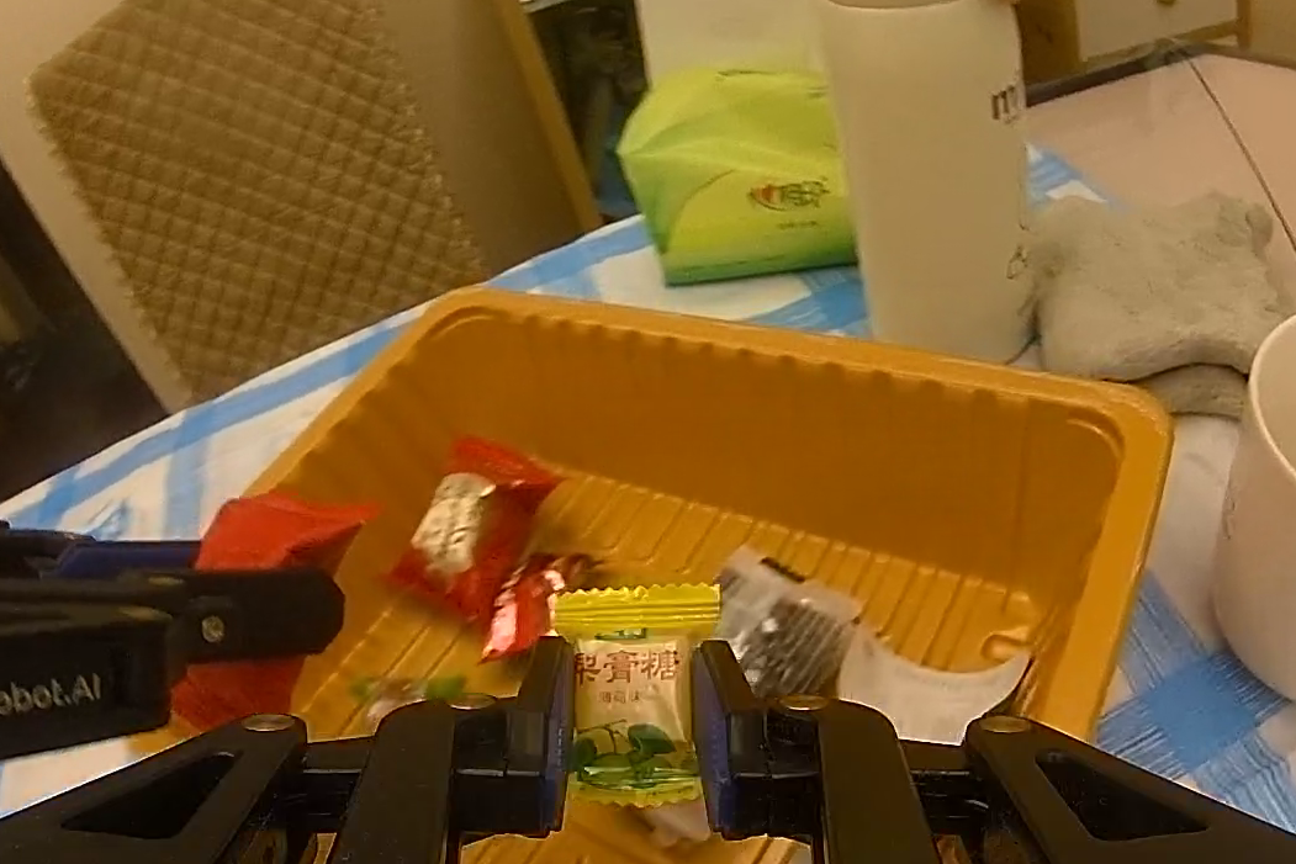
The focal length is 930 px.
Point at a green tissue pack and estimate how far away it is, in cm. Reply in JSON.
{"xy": [733, 169], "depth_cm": 38.3}
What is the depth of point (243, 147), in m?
0.96
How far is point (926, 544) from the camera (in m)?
0.28
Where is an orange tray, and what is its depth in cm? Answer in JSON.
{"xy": [979, 503], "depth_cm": 25.6}
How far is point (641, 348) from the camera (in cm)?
30.6
